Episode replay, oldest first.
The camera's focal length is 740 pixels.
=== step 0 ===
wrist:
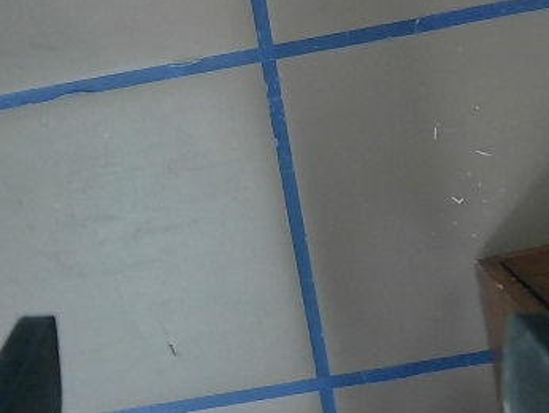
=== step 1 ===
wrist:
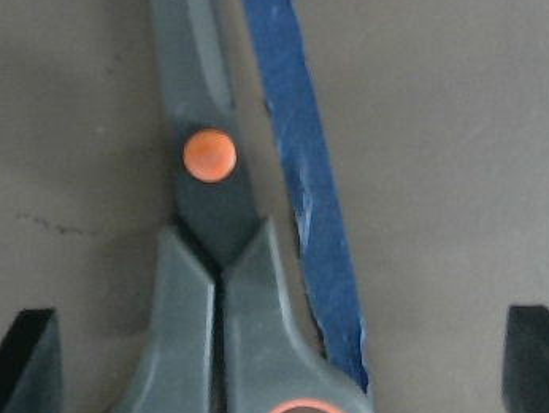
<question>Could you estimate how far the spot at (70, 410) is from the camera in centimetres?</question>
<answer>16.7 centimeters.</answer>
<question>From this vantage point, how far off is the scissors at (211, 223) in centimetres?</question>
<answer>15.5 centimeters.</answer>
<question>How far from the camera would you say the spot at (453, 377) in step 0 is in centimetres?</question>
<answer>54.6 centimeters.</answer>
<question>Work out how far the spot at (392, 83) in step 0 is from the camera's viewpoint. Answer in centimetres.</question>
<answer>48.8 centimeters.</answer>
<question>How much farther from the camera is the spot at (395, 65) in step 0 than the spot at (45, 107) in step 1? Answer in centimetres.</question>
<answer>34.1 centimeters.</answer>
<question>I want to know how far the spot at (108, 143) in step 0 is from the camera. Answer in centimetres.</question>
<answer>49.2 centimeters.</answer>
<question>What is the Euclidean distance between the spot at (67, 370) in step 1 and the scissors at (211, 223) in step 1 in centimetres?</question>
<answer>4.6 centimeters.</answer>
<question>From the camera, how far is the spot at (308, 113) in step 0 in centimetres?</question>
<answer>49.2 centimeters.</answer>
